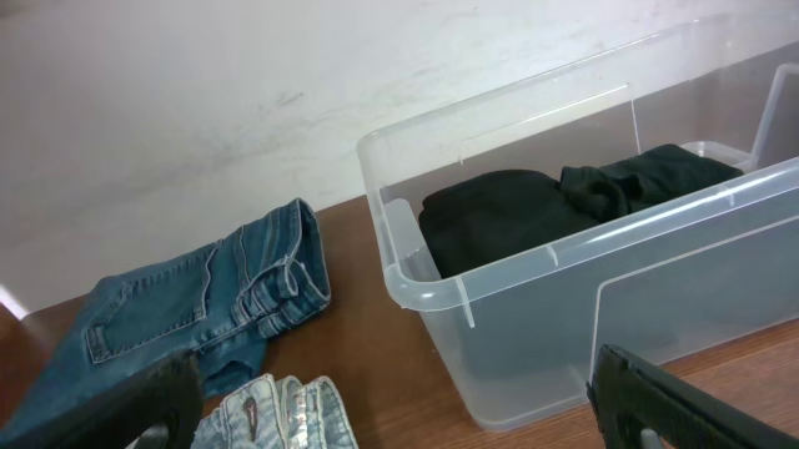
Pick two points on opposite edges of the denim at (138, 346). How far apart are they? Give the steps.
True size ≈ 30.8 cm
Edge pixels: (29, 392), (325, 269)
Apparent size = √((325 - 29)² + (392 - 269)²) = 321 px
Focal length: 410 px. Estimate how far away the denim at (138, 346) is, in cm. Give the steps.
Depth = focal length × true size / apparent size = 410 × 30.8 / 321 = 39.3 cm
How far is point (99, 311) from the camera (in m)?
0.475
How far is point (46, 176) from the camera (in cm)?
57.0
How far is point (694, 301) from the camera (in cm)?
22.2
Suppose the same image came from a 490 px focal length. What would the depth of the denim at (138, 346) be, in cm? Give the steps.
Depth = focal length × true size / apparent size = 490 × 30.8 / 321 = 47.0 cm
